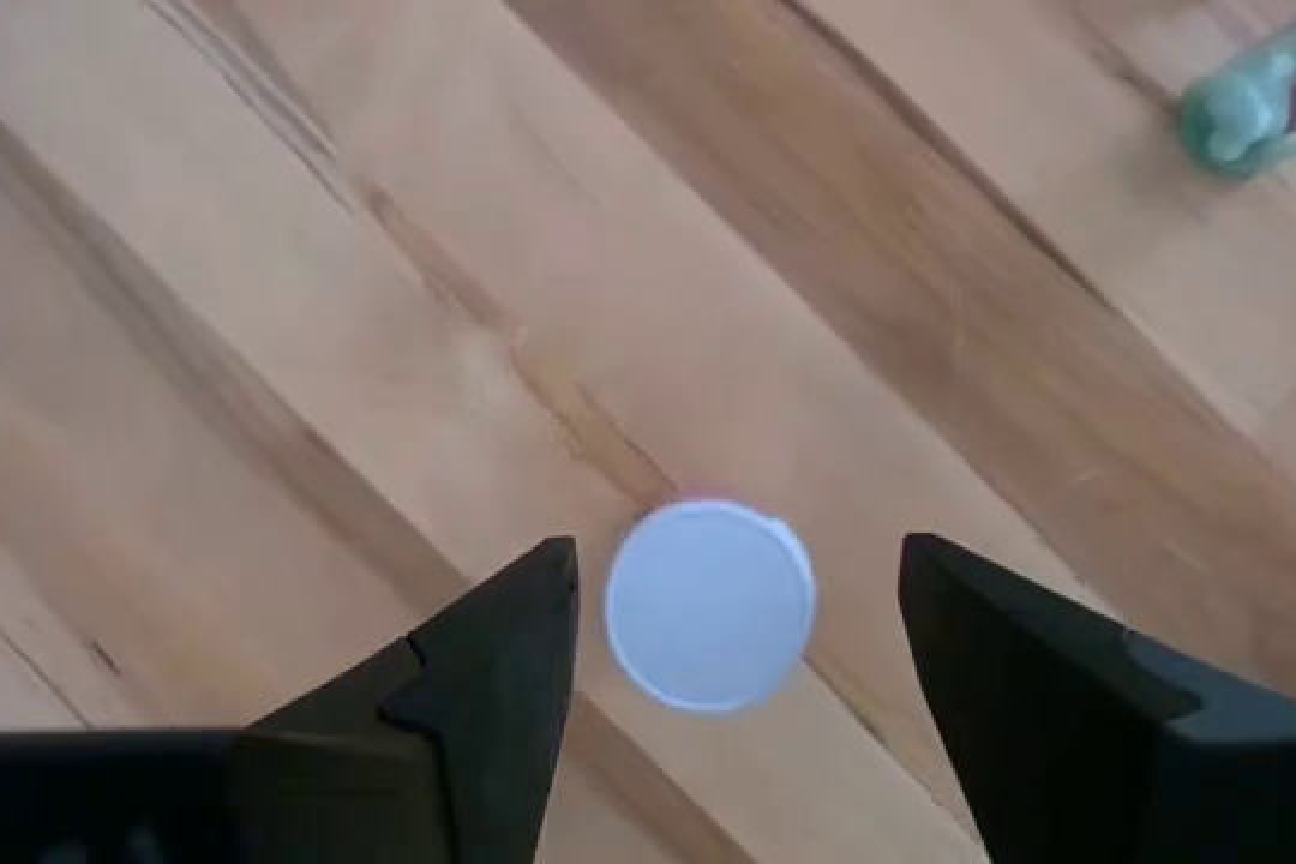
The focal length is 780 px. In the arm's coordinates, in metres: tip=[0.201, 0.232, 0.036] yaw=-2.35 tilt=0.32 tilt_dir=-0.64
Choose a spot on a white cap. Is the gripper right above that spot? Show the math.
White cap: at (714, 586)
Spot straight below the gripper: (751, 564)
Gap right in the picture ≈ -0.006 m
Gap up in the picture ≈ 0.000 m
Picture right, in the arm's axes = (cos(yaw), sin(yaw)) = (cos(-2.35), sin(-2.35)) = (-0.703, -0.711)
Picture up, in the arm's axes = (-sin(yaw), cos(yaw)) = (0.711, -0.703)
Move = gap right * picture right + gap up * picture up = -0.006 * (-0.703, -0.711) + 0.000 * (0.711, -0.703) = (0.004, 0.004) m
Goal = tip + move = (0.201, 0.232) + (0.004, 0.004) = (0.205, 0.236) m
Distance to move = sqrt(0.004^2 + 0.004^2) = 0.006 m
Lined up (within 0.02 m)? 0.006 < 0.02, so yes
